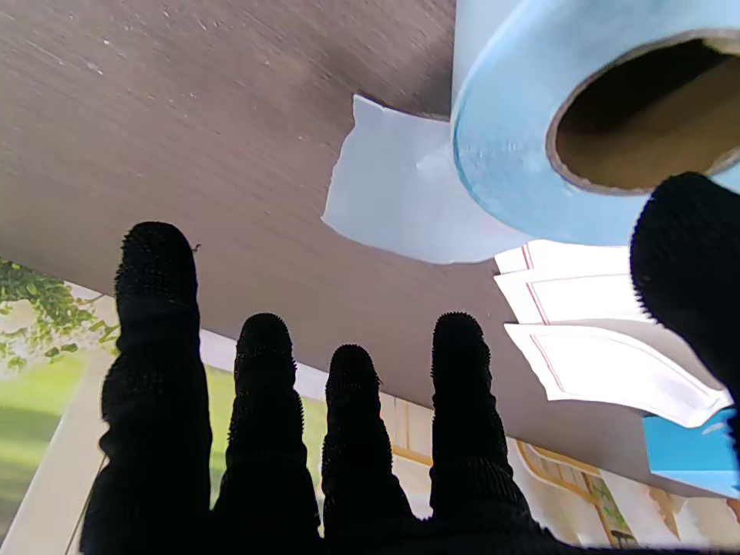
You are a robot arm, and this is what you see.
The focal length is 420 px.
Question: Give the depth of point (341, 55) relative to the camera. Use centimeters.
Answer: 15.1 cm

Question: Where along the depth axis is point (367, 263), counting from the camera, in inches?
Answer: 10.8 in

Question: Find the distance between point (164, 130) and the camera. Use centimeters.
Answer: 18.9 cm

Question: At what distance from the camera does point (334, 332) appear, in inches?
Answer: 15.0 in

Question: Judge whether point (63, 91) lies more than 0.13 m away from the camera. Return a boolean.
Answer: true

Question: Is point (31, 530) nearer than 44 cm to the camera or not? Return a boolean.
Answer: true

